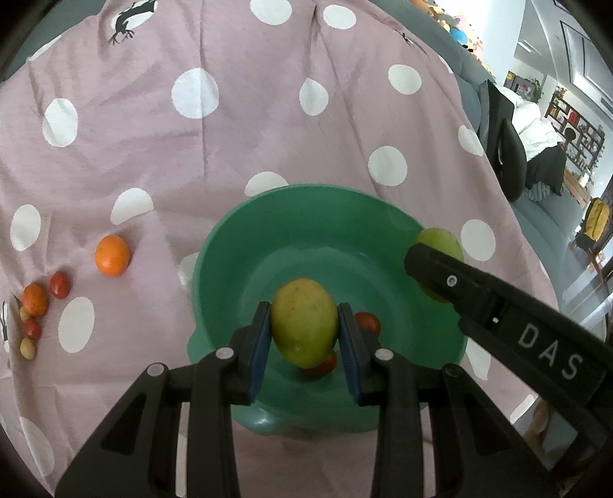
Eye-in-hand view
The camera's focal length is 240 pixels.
farther item, the spot at x=361, y=277 vs the spot at x=405, y=201 = spot at x=405, y=201
farther item, the spot at x=403, y=380 vs the spot at x=430, y=161 = spot at x=430, y=161
farther item, the spot at x=182, y=87 vs the spot at x=333, y=385 = spot at x=182, y=87
the spot at x=403, y=380 to the spot at x=182, y=87 dist (m) = 0.34
measured distance the spot at x=333, y=385 to the spot at x=405, y=201 (m) = 0.28
the spot at x=200, y=257 z distance from camera (m) = 0.14
the spot at x=430, y=161 distance from the spot at x=361, y=277 (m) = 0.25
